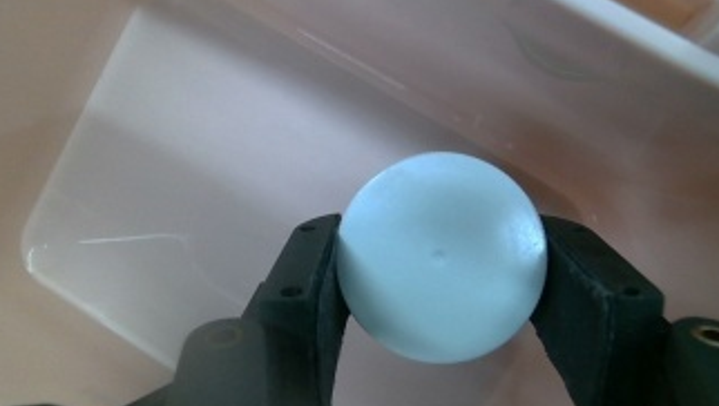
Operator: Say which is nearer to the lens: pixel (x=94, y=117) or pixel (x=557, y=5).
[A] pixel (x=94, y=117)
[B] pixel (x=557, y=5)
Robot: [B] pixel (x=557, y=5)
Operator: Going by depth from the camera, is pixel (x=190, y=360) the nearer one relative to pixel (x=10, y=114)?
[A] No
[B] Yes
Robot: [B] Yes
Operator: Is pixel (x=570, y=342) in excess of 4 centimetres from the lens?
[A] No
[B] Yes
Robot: [B] Yes
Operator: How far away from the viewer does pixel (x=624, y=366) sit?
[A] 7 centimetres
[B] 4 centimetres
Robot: [A] 7 centimetres
